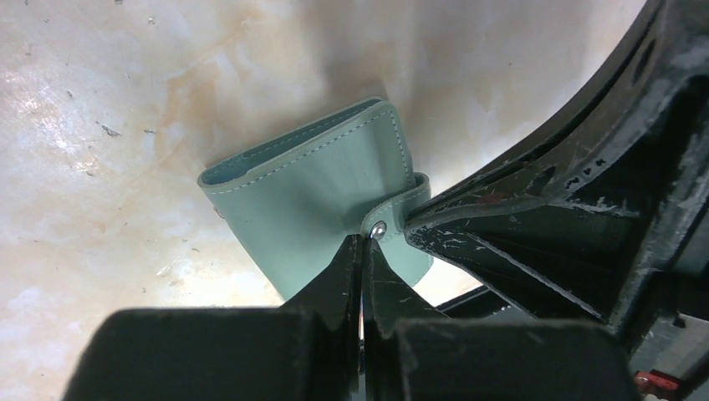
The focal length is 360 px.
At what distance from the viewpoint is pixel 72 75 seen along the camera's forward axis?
0.349 ft

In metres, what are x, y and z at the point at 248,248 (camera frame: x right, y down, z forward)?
(-0.046, 0.020, 0.148)

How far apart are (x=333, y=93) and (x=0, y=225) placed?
12.5 centimetres

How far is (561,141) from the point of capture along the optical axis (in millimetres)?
95

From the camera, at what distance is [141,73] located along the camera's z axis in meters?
0.11

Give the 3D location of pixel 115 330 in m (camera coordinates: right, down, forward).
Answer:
(-0.023, 0.012, 0.033)

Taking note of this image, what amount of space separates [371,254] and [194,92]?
8.0cm

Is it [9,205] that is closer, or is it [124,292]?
[9,205]

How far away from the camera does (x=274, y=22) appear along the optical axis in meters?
0.12

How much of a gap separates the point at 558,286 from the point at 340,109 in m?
0.10

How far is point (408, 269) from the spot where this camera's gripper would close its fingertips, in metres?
0.04

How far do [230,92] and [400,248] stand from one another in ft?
0.31

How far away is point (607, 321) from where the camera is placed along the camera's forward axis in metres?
0.10

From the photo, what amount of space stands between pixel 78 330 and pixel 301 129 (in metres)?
0.14

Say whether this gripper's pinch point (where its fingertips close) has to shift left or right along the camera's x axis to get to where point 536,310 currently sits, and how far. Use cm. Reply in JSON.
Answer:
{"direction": "right", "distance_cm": 6.0}

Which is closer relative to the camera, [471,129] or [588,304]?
[588,304]

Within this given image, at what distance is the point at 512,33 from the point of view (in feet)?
0.48

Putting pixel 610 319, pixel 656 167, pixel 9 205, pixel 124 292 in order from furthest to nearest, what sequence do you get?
pixel 124 292 > pixel 9 205 > pixel 610 319 > pixel 656 167

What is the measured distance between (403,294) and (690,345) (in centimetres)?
6.0

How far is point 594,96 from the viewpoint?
86 millimetres

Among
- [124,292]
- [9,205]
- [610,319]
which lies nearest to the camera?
[610,319]

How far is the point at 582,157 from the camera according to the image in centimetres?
7.0

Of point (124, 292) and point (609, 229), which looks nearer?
point (609, 229)

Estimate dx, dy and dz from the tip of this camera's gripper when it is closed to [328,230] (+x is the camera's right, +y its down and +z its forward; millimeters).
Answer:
(-13, -7, 1)

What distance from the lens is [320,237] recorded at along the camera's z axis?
0.15 metres

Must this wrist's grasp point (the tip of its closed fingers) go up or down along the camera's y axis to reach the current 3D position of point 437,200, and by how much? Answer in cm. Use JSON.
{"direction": "up", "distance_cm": 1.9}

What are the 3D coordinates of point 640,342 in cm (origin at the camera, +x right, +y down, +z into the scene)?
(6.4, 3.2, 8.1)
